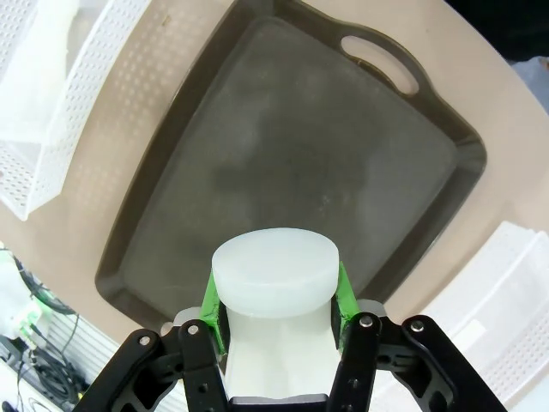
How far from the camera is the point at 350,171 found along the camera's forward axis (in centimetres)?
28.8

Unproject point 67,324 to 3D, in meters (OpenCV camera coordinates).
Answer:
(-0.471, 0.252, 0.563)

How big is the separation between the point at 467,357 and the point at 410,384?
0.374 m

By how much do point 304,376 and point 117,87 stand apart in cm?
31.7

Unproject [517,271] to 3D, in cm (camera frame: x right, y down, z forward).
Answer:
(31.6, 7.6, 31.1)

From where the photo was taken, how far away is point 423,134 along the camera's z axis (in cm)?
27.3

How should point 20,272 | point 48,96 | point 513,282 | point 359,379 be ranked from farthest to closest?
point 20,272
point 513,282
point 48,96
point 359,379

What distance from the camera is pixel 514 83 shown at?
0.248 metres

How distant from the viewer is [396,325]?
10.1cm

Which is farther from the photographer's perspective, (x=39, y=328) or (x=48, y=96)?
(x=39, y=328)

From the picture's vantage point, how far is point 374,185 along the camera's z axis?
0.954ft

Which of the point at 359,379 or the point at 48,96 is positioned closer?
the point at 359,379

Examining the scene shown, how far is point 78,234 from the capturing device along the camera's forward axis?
337 mm

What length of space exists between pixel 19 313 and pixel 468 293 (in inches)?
31.92

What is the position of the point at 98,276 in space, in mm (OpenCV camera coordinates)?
(-207, 75, 320)

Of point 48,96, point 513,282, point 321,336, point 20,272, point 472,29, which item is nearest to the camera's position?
point 321,336

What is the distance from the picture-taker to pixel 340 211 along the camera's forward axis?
0.301 m

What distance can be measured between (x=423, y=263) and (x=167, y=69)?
34.0 centimetres

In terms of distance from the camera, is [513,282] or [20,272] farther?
[20,272]

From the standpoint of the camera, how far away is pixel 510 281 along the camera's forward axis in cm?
31.6

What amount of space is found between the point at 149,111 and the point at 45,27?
0.692 ft

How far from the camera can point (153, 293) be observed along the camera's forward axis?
0.348 m

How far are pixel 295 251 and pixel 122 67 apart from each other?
280mm
